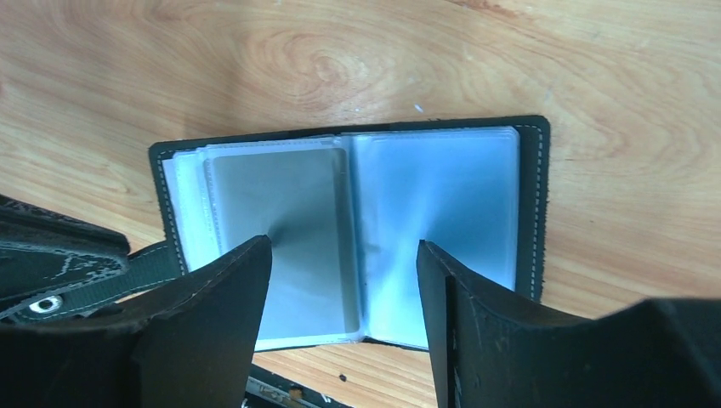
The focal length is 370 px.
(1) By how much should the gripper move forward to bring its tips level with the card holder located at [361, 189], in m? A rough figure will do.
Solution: approximately 0.02 m
